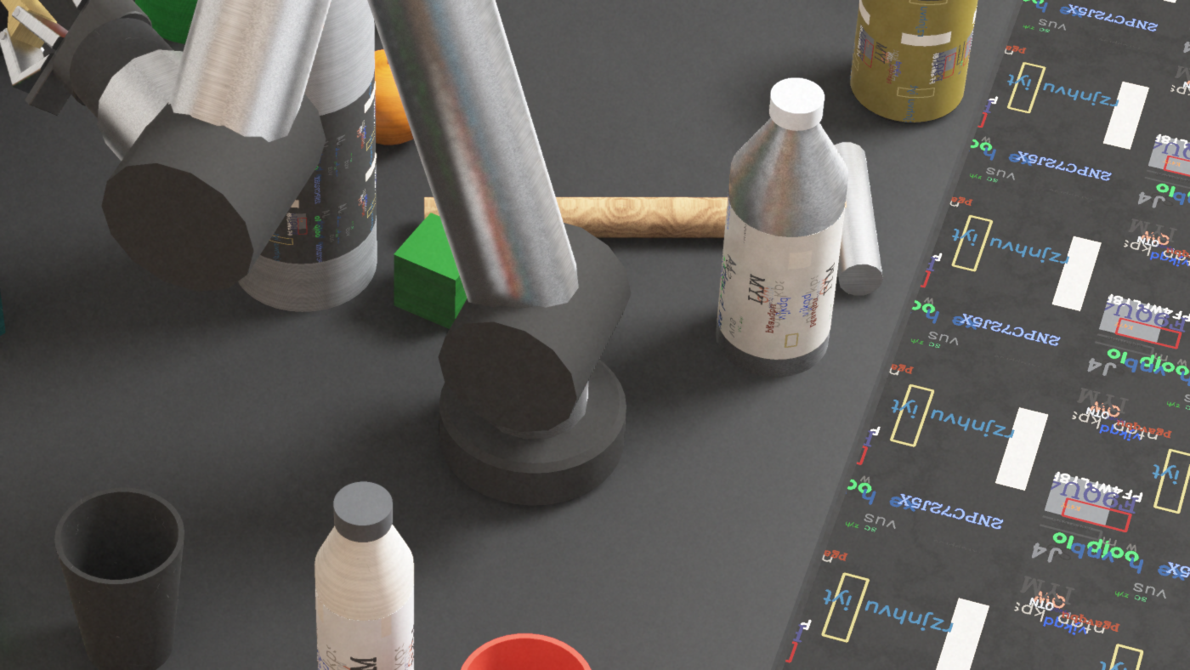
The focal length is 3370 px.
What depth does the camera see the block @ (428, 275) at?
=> Estimated at 2.00 metres.
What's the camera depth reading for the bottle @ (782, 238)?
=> Maybe 1.92 metres.
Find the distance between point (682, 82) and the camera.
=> I'd estimate 2.19 metres.
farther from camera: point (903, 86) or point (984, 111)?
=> point (984, 111)
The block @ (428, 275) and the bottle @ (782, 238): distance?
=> Around 0.22 metres, point to point.
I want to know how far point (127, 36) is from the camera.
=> It's 1.73 metres away.
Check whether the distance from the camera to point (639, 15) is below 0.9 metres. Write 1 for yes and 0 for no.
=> 0
